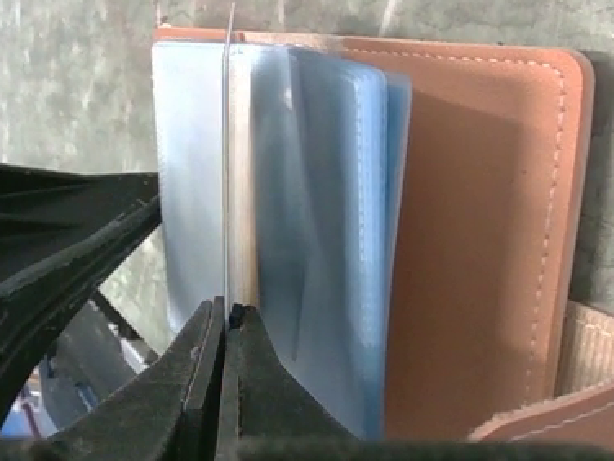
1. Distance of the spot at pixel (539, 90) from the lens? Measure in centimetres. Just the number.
11.5
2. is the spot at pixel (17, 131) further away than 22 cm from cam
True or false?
True.
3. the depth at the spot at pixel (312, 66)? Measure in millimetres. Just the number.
129
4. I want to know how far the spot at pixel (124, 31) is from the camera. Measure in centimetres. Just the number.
26.5
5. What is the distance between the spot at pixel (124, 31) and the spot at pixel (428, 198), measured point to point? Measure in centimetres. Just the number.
17.4
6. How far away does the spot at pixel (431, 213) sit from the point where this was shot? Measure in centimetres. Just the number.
13.3
